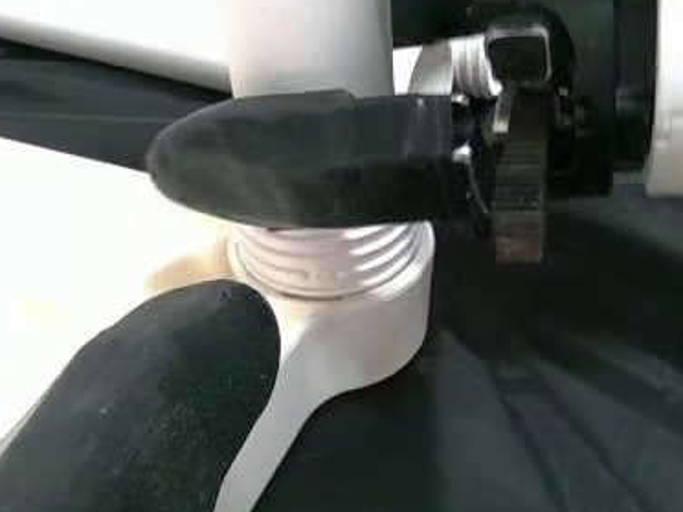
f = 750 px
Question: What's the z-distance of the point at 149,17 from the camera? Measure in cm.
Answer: 29.0 centimetres

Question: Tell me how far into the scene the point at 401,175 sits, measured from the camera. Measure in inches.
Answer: 4.8 inches

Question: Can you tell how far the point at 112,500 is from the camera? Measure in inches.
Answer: 2.5 inches

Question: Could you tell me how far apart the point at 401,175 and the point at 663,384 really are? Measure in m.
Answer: 0.103 metres

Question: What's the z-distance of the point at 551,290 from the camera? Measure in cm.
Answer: 20.5 centimetres

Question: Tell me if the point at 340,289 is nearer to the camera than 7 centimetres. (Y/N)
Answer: N

